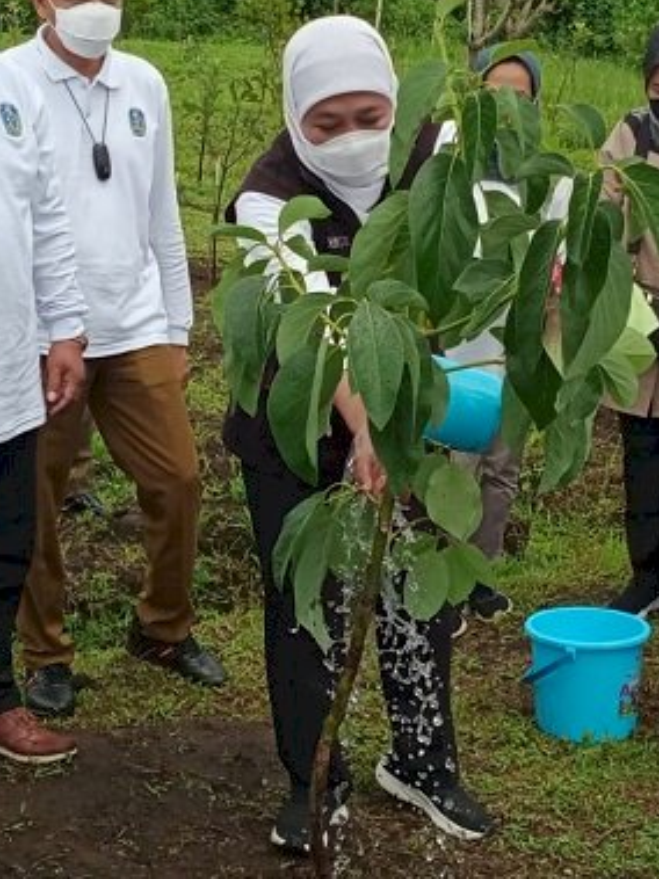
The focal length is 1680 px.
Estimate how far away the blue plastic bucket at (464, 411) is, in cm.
283.4
